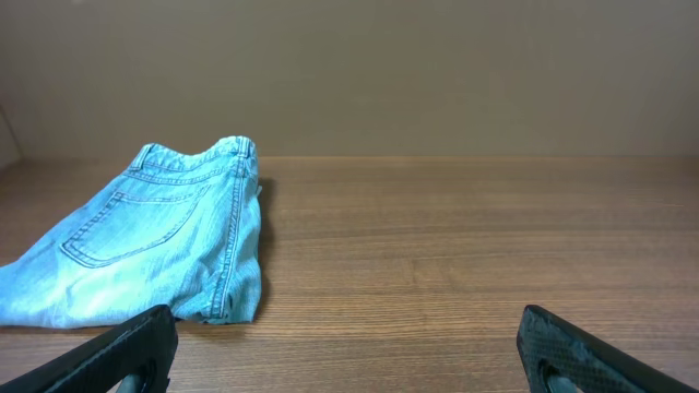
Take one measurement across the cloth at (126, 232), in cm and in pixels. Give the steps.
Physical size ≈ 22.0 cm
Endpoints: (44, 235), (258, 229)
Size in the image = √((258 − 44)² + (235 − 229)²) = 214 px
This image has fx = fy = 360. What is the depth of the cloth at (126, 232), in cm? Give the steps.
Depth = focal length × physical size ÷ size in the image = 360 × 22.0 ÷ 214 = 37.0 cm
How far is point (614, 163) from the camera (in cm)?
61.7
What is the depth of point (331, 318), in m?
0.316
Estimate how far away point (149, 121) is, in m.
0.586
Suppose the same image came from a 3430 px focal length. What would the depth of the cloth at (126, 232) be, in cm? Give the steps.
Depth = focal length × physical size ÷ size in the image = 3430 × 22.0 ÷ 214 = 352.6 cm
